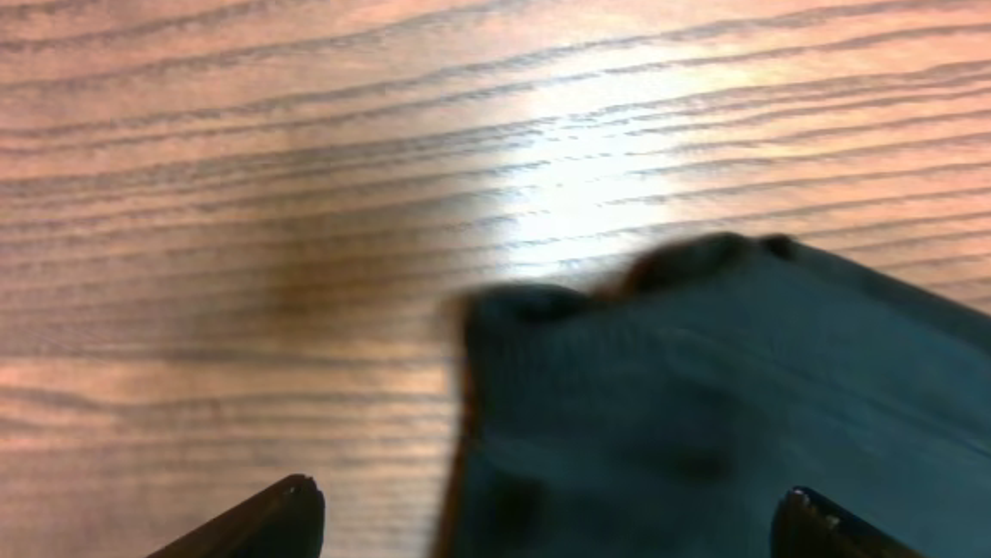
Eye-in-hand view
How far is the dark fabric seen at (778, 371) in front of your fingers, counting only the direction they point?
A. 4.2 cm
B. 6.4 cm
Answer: B. 6.4 cm
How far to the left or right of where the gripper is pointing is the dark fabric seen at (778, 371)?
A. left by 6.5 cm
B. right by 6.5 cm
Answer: B. right by 6.5 cm
